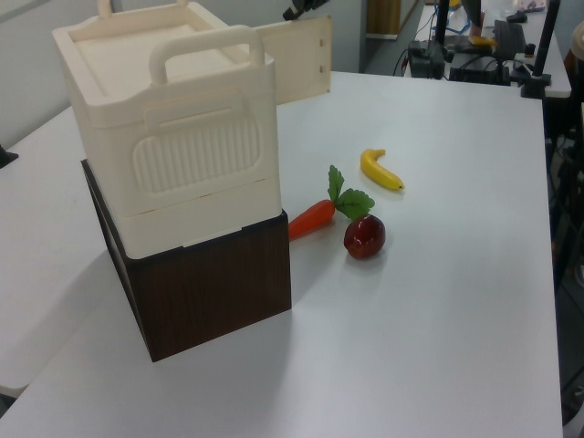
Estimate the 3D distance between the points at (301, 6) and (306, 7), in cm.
2.1
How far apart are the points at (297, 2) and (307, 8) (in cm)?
3.5
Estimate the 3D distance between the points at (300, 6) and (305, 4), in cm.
1.4
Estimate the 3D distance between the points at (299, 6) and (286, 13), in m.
0.047
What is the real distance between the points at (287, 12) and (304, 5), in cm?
4.0
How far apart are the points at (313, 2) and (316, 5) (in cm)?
4.0
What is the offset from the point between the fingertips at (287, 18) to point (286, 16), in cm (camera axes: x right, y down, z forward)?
-0.3, 0.1, -1.2
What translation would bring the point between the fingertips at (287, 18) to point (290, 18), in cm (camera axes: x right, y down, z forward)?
0.5, 0.4, -1.1
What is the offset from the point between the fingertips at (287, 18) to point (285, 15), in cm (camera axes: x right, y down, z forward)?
-0.5, -0.2, -1.2
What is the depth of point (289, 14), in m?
1.048
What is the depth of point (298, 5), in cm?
100.3
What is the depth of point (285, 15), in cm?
106.1
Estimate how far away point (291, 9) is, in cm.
104.1
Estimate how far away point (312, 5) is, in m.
1.041
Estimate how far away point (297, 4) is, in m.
1.012
